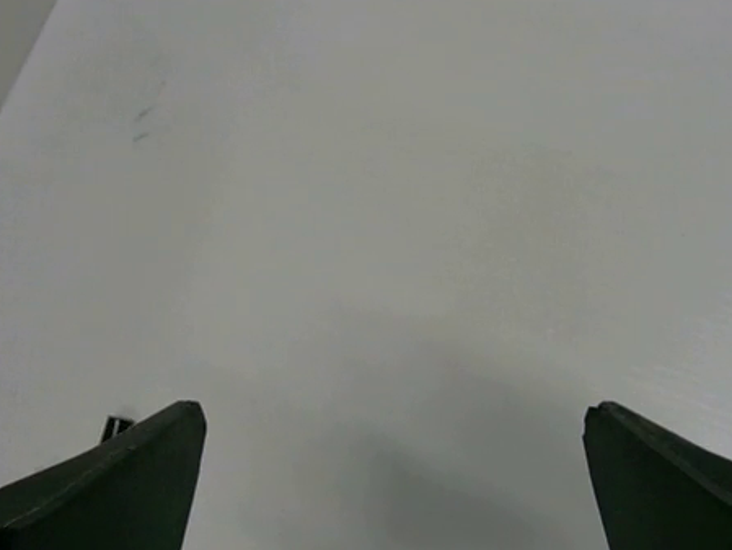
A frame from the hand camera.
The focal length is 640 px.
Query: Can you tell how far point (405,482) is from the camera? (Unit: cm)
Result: 29.8
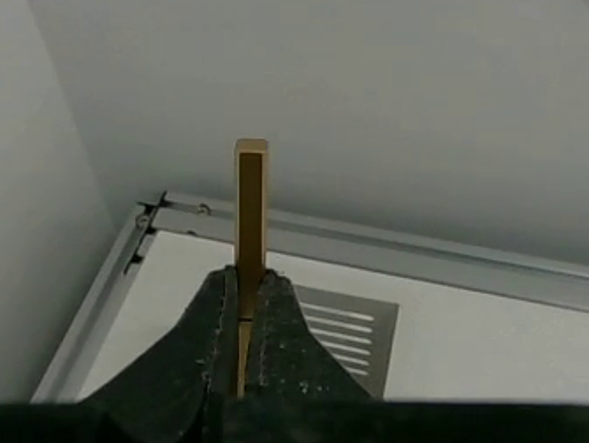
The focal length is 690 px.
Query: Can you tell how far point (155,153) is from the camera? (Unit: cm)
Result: 59.4
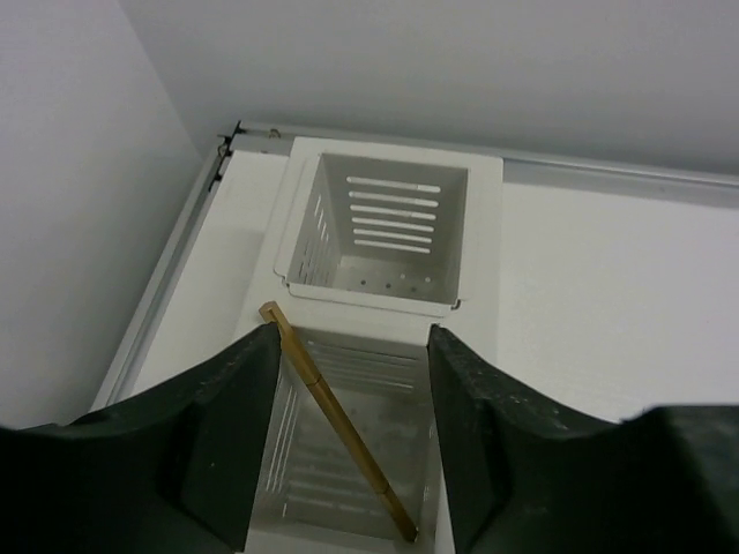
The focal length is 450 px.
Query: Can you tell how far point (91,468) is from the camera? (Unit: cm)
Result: 5.2
